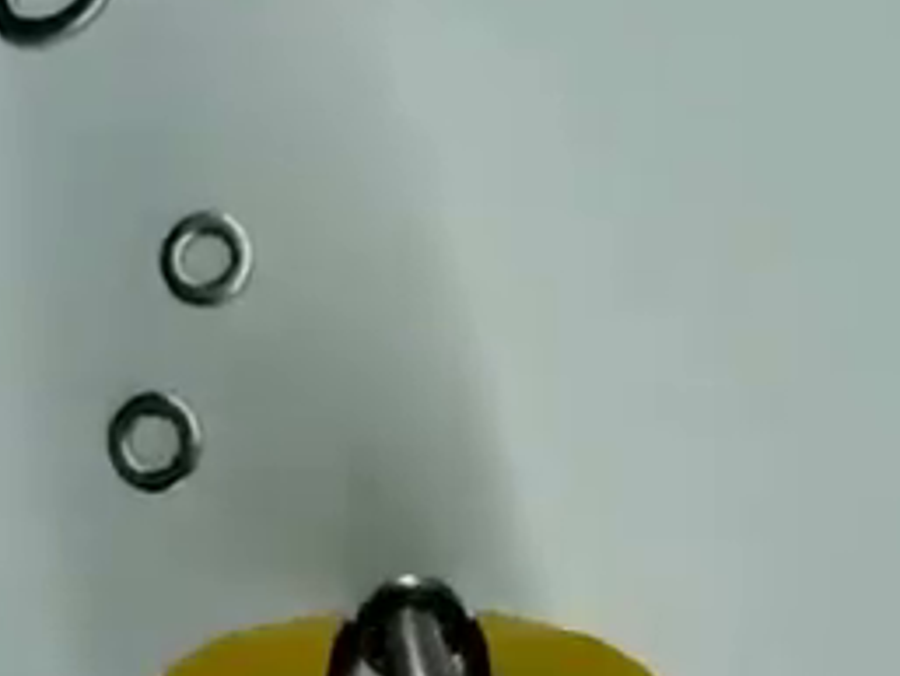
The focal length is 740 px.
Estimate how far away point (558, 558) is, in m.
0.135
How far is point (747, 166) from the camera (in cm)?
15.6
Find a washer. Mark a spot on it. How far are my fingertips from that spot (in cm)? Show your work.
Where the fingertips would meet: at (440, 593), depth ≈ 12.8 cm
Washer: at (208, 225), depth ≈ 15.2 cm
Forward = object depth - fingertip depth = 15.2 - 12.8 = 2.4 cm
Right of the fingertips ≈ -4.7 cm
Down from the fingertips ≈ -6.9 cm
Straight-line distance = √(forward² + right² + down²) = √(2.4² + (-4.7)² + (-6.9)²) = 8.7 cm
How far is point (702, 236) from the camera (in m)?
0.152
